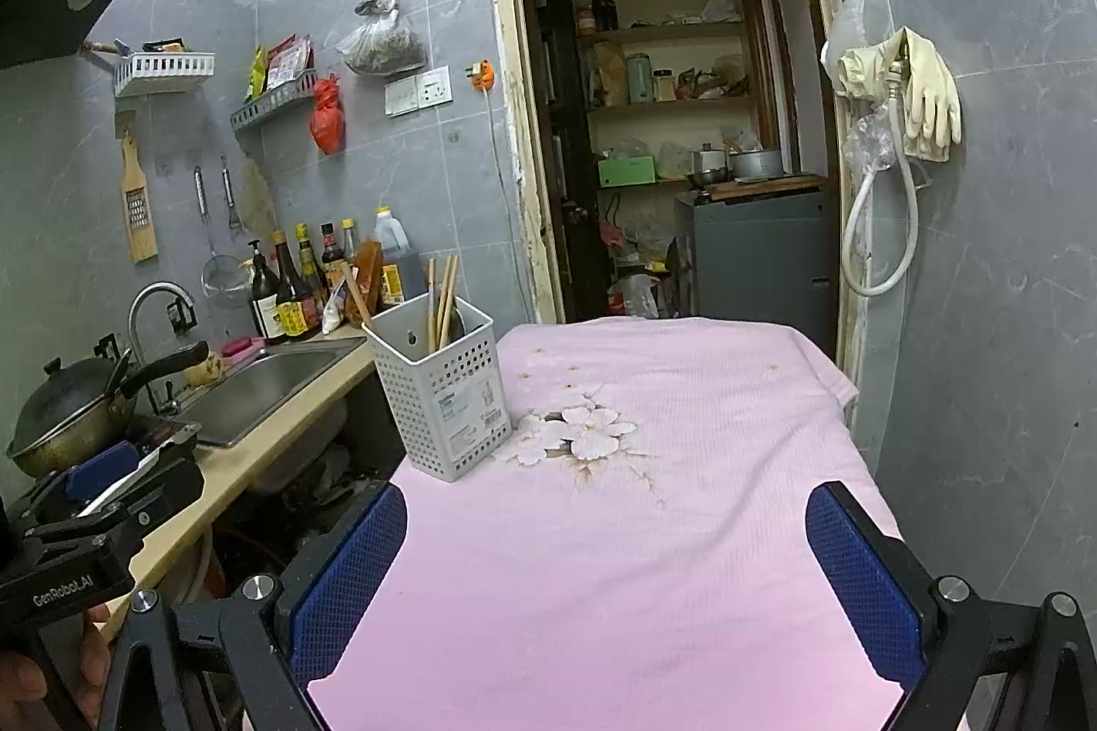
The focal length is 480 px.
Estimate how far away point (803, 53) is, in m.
1.426
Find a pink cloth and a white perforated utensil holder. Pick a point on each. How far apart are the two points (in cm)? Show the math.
Pink cloth: pixel (621, 642), depth ≈ 27.4 cm
White perforated utensil holder: pixel (445, 399), depth ≈ 44.0 cm
Offset in the image plane ≈ 21.9 cm
Depth offset = 44.0 - 27.4 = 16.6 cm
Distance = √(offset in the image plane² + depth offset²) = √(21.9² + 16.6²) = 27.5 cm
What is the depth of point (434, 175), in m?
0.989
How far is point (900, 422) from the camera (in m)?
0.972
